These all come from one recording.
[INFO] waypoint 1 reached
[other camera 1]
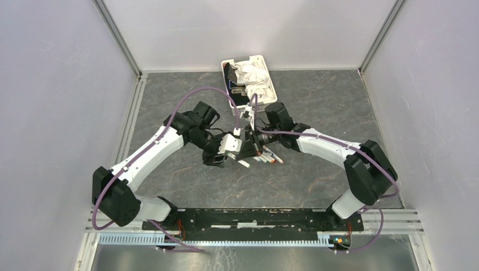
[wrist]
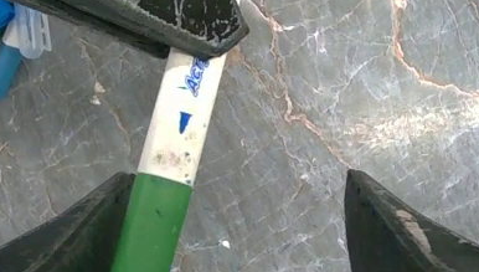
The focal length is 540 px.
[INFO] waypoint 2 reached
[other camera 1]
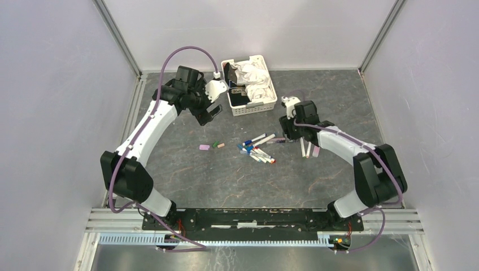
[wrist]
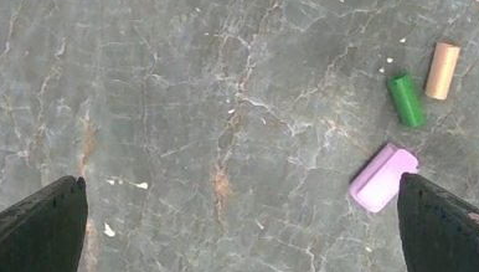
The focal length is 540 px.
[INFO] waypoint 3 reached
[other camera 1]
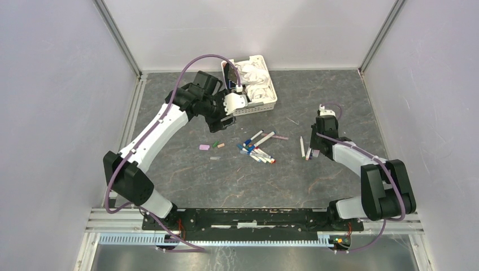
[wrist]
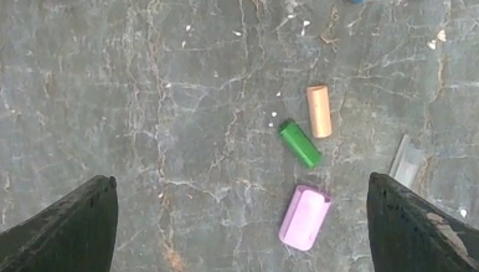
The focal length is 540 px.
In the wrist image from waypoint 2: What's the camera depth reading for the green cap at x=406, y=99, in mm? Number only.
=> 305
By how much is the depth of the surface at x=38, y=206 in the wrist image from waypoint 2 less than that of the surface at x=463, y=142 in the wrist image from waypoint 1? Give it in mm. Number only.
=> 175
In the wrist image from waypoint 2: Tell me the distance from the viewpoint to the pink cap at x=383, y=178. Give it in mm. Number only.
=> 312
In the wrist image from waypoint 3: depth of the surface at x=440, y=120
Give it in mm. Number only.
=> 318
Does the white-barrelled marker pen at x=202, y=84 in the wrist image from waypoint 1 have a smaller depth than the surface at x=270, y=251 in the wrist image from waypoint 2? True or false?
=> true
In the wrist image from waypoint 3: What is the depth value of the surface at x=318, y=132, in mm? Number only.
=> 328
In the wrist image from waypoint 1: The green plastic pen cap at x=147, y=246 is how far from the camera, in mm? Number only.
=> 112
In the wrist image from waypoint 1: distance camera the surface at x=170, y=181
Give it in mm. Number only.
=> 115
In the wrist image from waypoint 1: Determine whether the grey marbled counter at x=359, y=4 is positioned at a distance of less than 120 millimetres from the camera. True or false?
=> false
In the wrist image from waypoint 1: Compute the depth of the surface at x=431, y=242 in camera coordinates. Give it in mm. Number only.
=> 94
